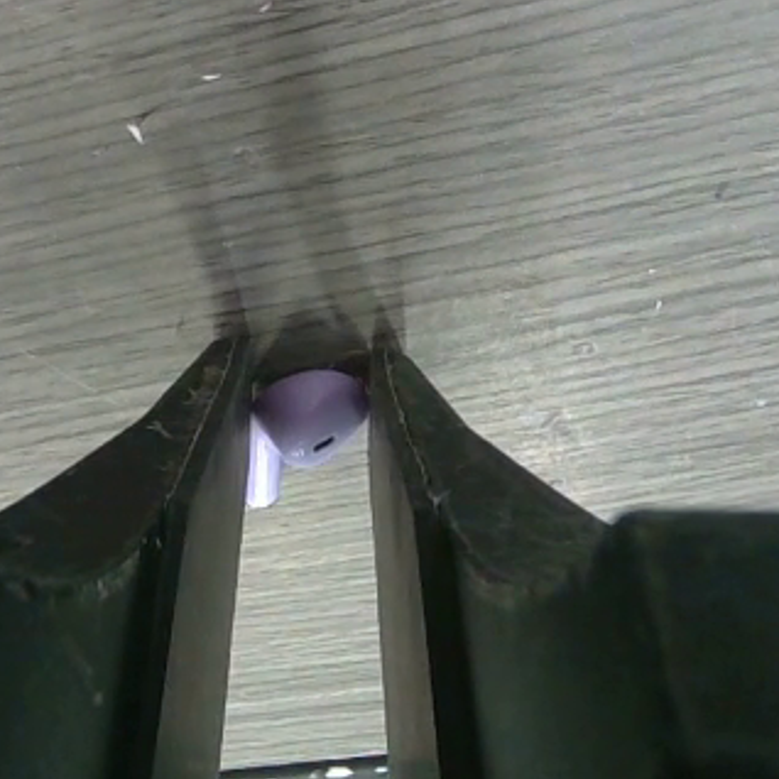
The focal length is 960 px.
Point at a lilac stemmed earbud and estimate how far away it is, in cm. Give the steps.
Position in the image: (309, 410)
Edges: (265, 392), (320, 464)
Size in pixels = √((320 − 265)² + (464 − 392)²) = 91 px
Actual size ≈ 1.5 cm
Depth = focal length × actual size ÷ size in pixels = 960 × 1.5 ÷ 91 = 15.8 cm
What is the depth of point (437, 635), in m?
0.07
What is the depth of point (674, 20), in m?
0.12
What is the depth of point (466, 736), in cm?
6.4
